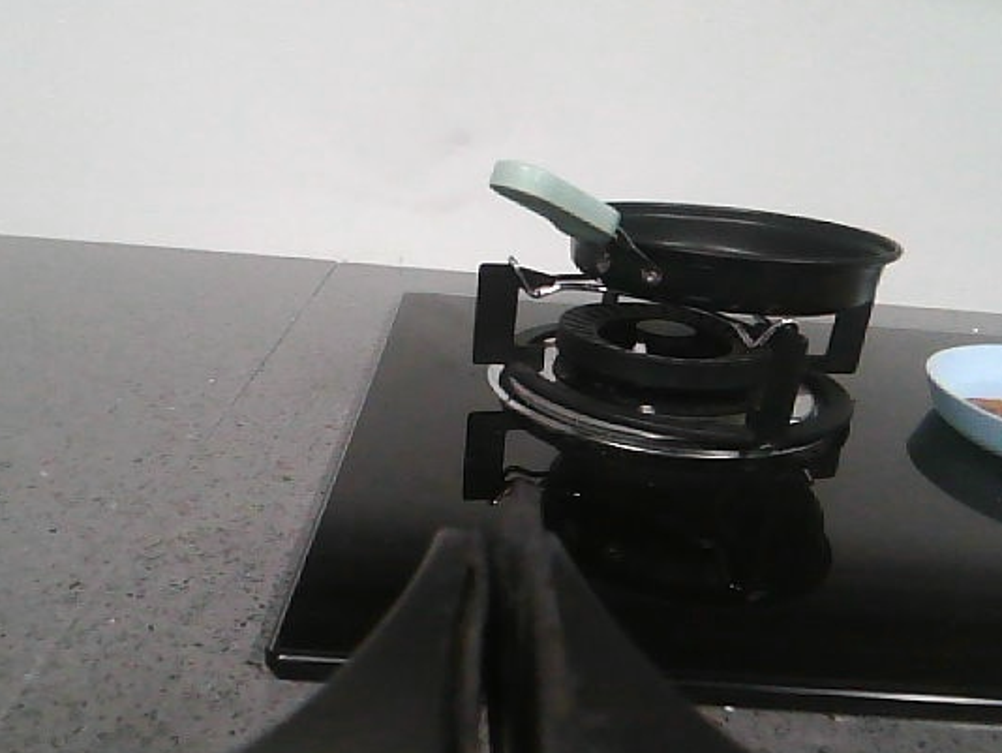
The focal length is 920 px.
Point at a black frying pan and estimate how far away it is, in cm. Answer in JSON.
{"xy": [706, 258], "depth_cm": 38.0}
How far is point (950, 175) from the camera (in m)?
0.712
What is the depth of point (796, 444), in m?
0.411
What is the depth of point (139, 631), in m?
0.265
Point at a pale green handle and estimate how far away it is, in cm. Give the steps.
Location: (573, 211)
Edge pixels: (494, 168), (614, 234)
Size in the image = √((614 - 494)² + (234 - 168)²) = 137 px
Real size ≈ 5.7 cm
Depth = focal length × real size / size in the image = 920 × 5.7 / 137 = 38.3 cm
